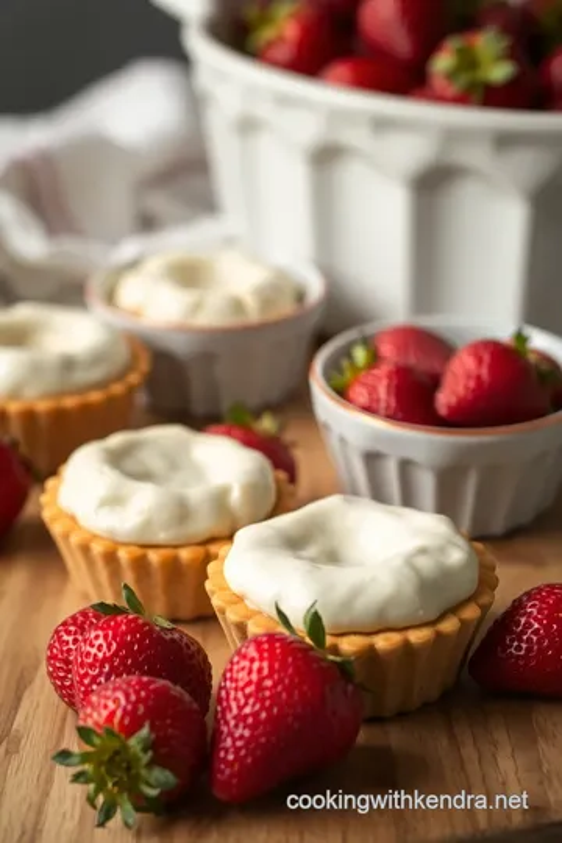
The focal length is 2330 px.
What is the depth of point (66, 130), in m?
0.932
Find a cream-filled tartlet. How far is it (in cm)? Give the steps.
Position in the image: (362, 592)
Edges: (219, 554), (481, 620)
Size in the image = √((481 − 219)² + (620 − 554)²) = 270 px
True size ≈ 7.0 cm
Depth = focal length × true size ÷ size in the image = 2330 × 7.0 ÷ 270 = 60.4 cm
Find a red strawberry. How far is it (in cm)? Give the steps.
Position in the image: (281, 712)
Edges: (228, 801), (322, 623)
Size in the image = √((322 − 228)² + (801 − 623)²) = 201 px
True size ≈ 4.8 cm
Depth = focal length × true size ÷ size in the image = 2330 × 4.8 ÷ 201 = 55.6 cm
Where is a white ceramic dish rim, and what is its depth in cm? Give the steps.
Position in the image: (300, 275)
Edges: (88, 303), (325, 300)
Size in the image = √((325 − 88)² + (303 − 300)²) = 237 px
True size ≈ 8.3 cm
Depth = focal length × true size ÷ size in the image = 2330 × 8.3 ÷ 237 = 81.6 cm
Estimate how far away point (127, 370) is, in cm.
77.2
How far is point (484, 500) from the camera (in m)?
0.697
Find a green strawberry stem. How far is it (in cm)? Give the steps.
Position in the image: (117, 773)
Edges: (61, 750), (161, 804)
Size in the image = √((161 − 61)² + (804 − 750)²) = 114 px
True size ≈ 2.7 cm
Depth = focal length × true size ÷ size in the image = 2330 × 2.7 ÷ 114 = 55.2 cm
